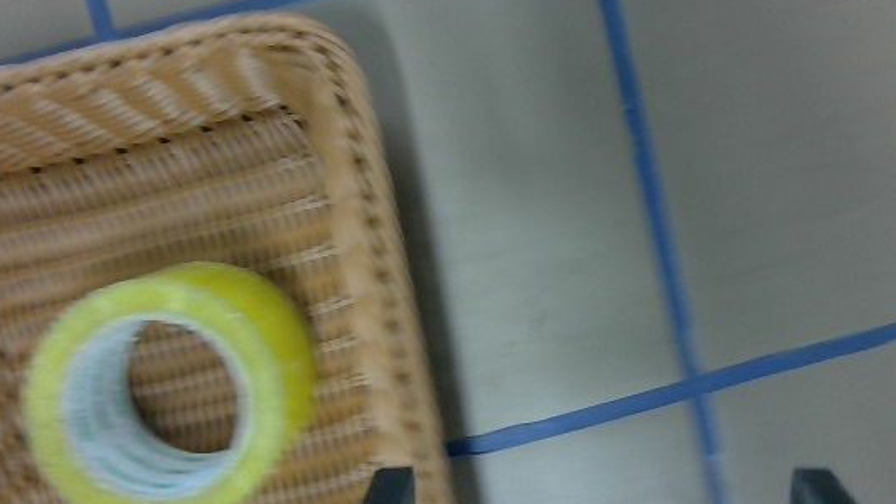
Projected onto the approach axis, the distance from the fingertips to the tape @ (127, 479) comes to 18.0 centimetres.
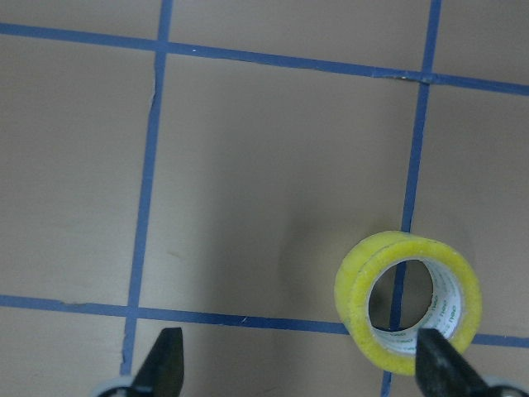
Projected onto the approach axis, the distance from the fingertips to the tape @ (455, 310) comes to 16.1 centimetres.
